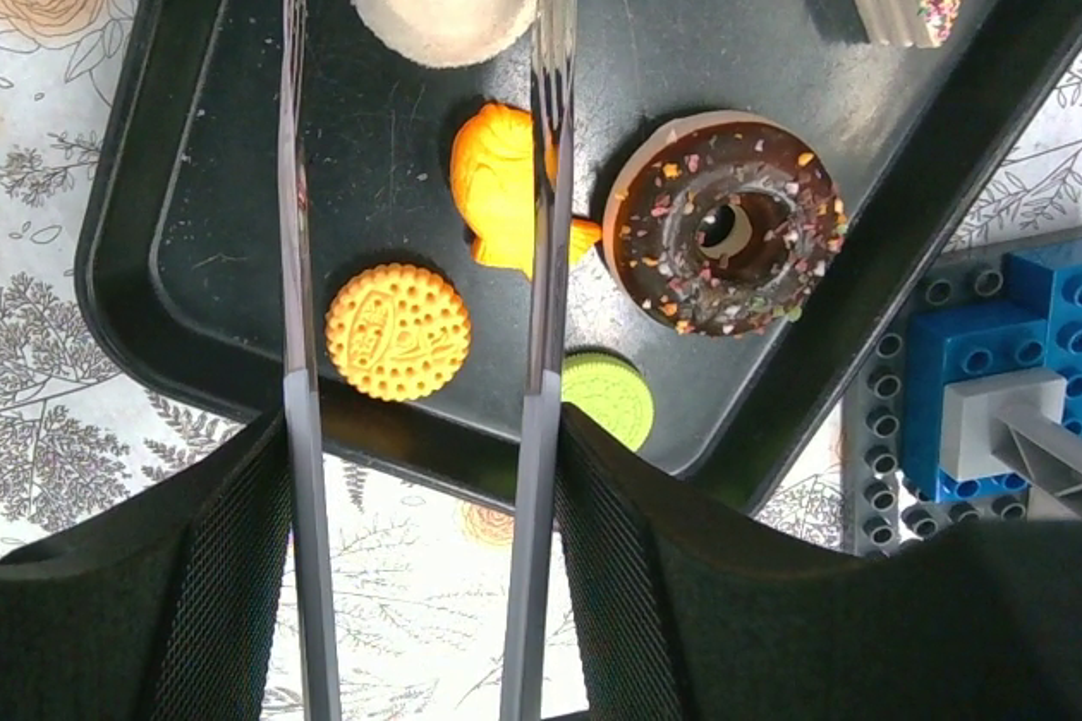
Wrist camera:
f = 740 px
1. Locate the orange cookie with one point.
(397, 328)
2. I'd like the distance from the camera to the chocolate donut.
22.7 cm.
3. Give the pixel coordinates of an orange fish-shaped sweet.
(498, 186)
4. Is there a green cookie in this image?
Yes.
